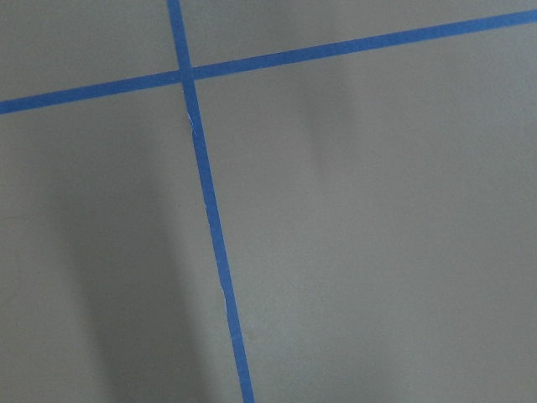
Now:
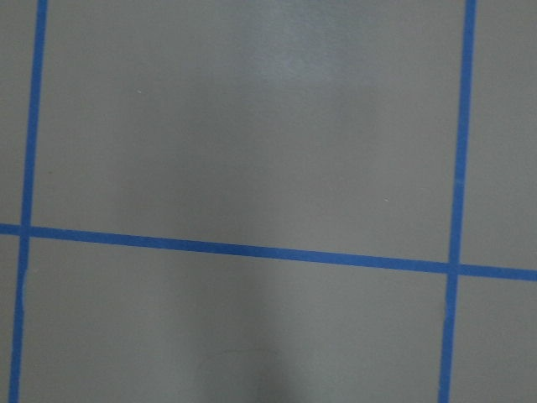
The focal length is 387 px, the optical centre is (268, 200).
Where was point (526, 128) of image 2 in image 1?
out of view
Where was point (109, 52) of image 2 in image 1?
out of view
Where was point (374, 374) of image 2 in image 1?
[141, 213]
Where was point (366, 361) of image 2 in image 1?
[128, 202]
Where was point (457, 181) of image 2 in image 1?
out of view
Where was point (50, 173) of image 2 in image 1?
out of view
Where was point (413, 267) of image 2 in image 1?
[147, 86]
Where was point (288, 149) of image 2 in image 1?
out of view
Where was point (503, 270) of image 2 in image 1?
[244, 65]
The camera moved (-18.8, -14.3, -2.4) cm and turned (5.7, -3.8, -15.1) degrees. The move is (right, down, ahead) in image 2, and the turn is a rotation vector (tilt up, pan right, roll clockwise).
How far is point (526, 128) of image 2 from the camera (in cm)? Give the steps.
Match in image 1: out of view, so can't triangulate
Depth by eye ≈ 35.2 cm
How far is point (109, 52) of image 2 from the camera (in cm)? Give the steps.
Match in image 1: out of view, so can't triangulate
Depth by eye ≈ 36.5 cm
